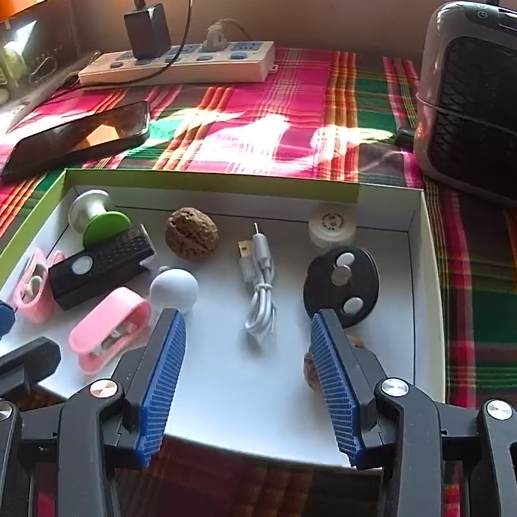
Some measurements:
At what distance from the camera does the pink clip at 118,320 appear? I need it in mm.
166 mm

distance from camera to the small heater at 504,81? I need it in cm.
16.1 cm

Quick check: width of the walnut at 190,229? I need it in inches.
1.2 in

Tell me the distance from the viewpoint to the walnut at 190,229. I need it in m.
0.200 m

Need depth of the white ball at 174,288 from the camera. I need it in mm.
178 mm

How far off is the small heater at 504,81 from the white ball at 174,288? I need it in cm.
22.3 cm

